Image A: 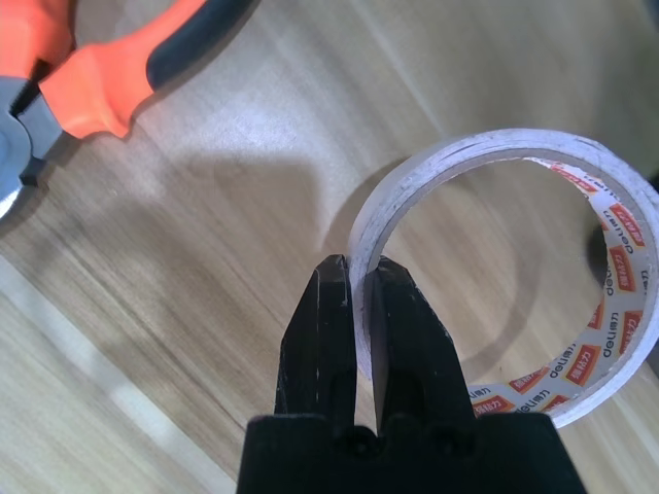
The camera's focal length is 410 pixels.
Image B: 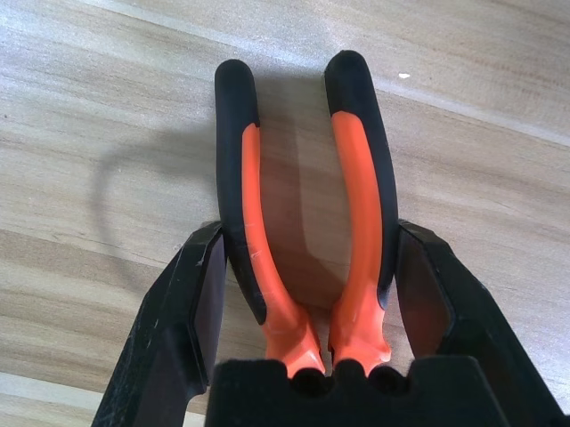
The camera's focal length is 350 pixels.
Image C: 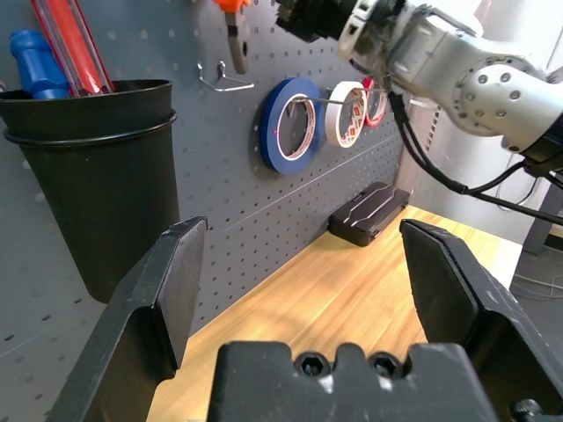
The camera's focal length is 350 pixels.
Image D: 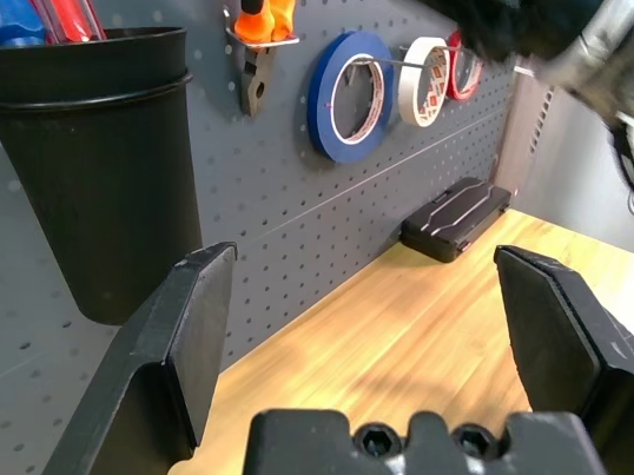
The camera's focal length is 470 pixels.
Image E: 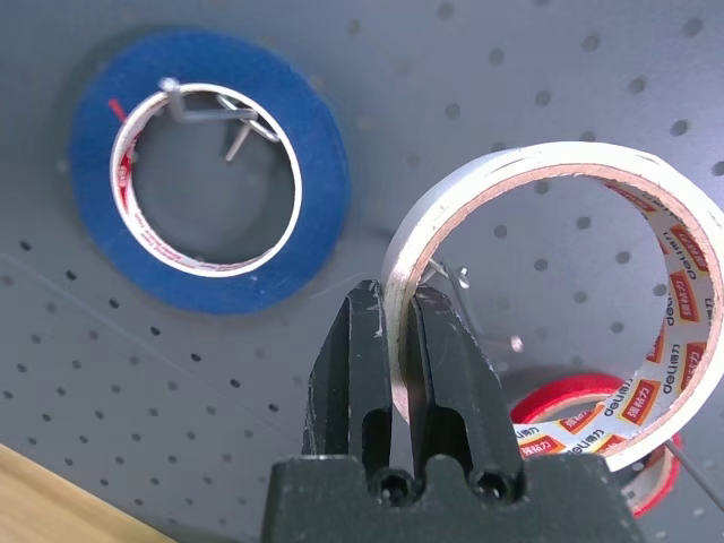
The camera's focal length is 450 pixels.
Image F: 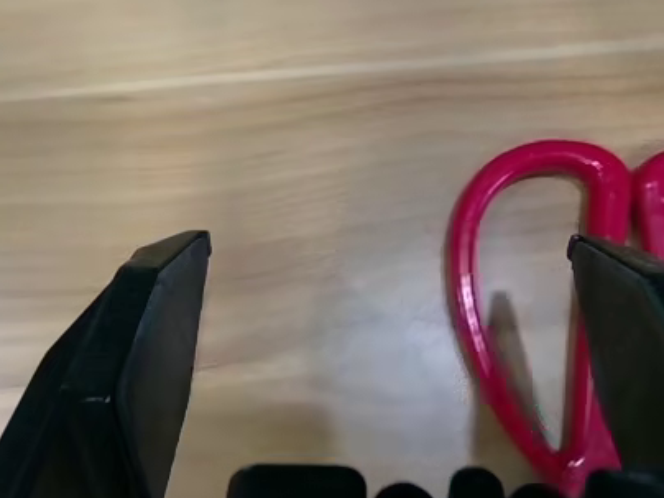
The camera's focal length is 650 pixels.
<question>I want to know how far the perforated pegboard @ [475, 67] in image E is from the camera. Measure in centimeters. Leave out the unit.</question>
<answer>17.4</answer>
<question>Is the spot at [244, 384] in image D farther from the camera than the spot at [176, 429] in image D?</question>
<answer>yep</answer>
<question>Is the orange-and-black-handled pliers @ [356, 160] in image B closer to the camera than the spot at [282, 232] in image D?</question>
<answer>yep</answer>
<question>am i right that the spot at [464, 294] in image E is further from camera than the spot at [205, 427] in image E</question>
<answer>nope</answer>
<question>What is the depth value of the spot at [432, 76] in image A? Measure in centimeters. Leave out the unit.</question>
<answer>14.4</answer>
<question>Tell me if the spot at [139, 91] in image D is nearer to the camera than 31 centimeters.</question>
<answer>yep</answer>
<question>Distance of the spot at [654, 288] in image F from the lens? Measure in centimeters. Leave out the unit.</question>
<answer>9.6</answer>
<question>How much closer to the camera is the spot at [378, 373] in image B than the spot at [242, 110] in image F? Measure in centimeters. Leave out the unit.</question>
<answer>10.9</answer>
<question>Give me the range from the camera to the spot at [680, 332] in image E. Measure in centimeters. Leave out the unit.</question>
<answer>12.7</answer>
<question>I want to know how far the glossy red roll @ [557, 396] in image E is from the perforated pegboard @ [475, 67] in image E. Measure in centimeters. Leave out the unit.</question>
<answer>15.1</answer>
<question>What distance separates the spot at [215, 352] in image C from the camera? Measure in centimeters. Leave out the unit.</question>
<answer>40.1</answer>
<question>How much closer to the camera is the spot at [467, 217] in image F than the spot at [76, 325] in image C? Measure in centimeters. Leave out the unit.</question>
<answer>13.3</answer>
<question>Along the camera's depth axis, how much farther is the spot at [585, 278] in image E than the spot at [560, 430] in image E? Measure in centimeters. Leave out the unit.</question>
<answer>6.1</answer>
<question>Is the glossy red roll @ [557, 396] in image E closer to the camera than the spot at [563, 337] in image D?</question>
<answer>nope</answer>
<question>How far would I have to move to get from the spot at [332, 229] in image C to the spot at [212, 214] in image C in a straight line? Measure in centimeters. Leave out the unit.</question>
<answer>29.5</answer>
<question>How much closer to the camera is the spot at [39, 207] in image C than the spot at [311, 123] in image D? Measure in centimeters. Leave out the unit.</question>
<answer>15.6</answer>
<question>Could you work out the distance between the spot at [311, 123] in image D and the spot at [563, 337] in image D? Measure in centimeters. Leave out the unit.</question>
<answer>33.0</answer>
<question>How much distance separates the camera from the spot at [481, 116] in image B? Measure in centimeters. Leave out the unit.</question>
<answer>11.2</answer>
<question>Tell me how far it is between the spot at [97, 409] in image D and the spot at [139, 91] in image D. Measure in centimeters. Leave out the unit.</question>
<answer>12.5</answer>
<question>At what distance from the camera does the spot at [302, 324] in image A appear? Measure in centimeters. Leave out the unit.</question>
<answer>9.1</answer>
